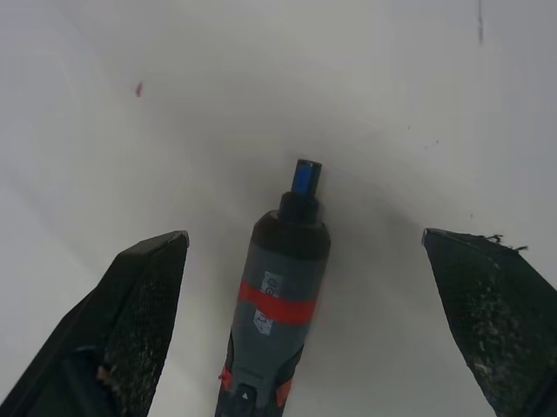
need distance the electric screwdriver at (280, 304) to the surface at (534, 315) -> 9.0 centimetres.
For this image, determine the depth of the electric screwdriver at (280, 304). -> 13.6 centimetres.
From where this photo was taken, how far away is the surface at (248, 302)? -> 14.1 centimetres.
